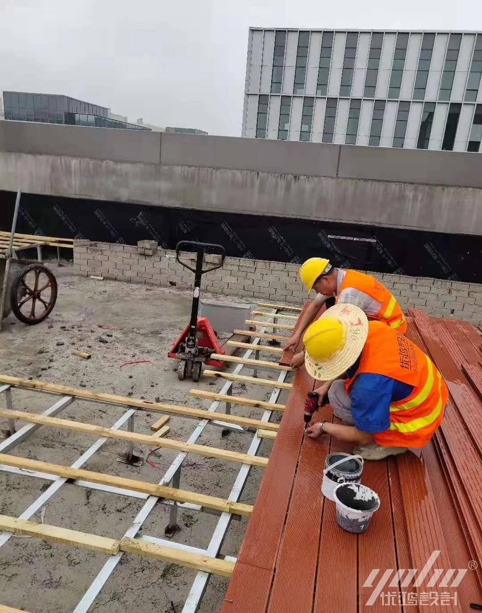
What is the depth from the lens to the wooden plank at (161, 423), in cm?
460.5
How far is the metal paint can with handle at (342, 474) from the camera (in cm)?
251.0
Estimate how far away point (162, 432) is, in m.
4.500
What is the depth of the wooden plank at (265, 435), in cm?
338.5
